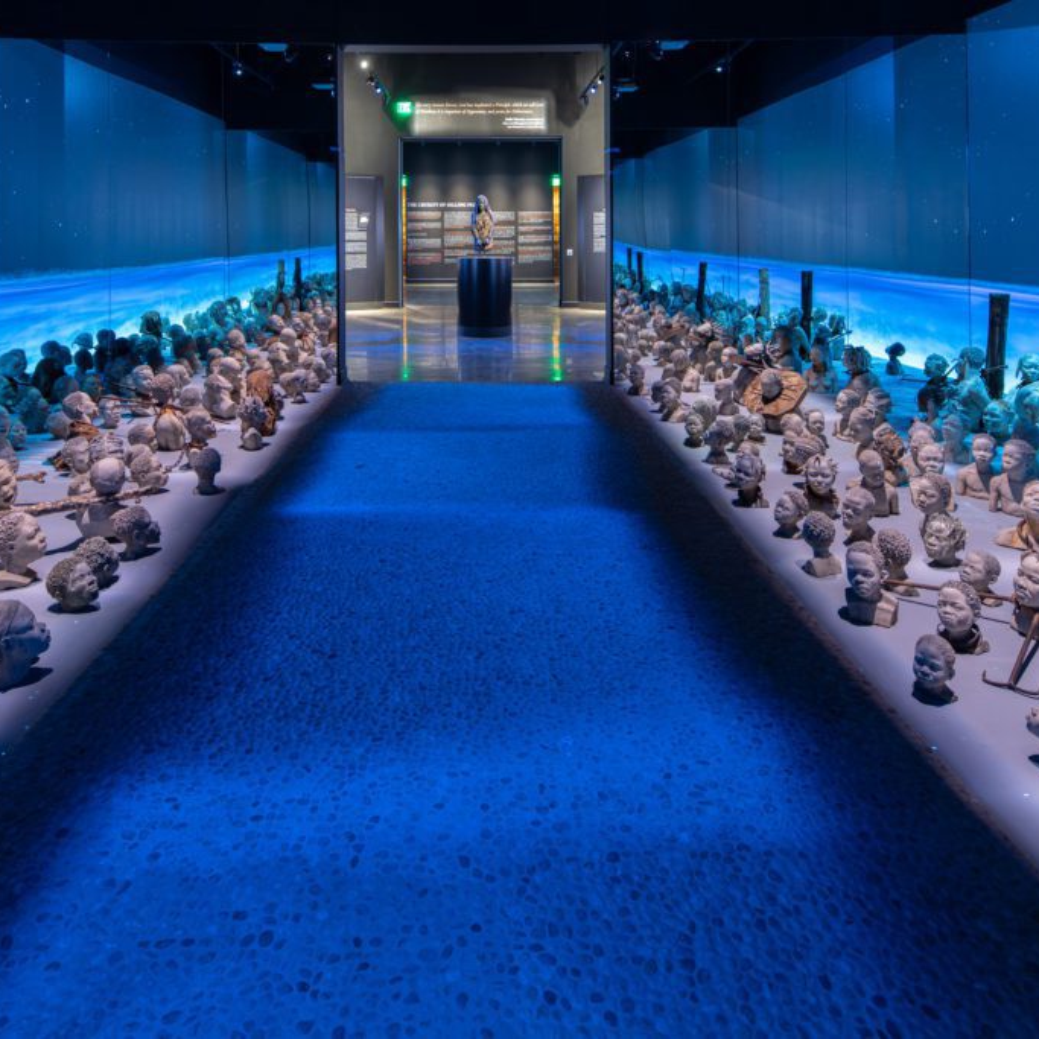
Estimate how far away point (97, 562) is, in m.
3.46
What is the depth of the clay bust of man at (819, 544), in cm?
366.2
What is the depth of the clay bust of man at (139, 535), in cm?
396.9
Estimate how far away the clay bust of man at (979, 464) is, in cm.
488.3
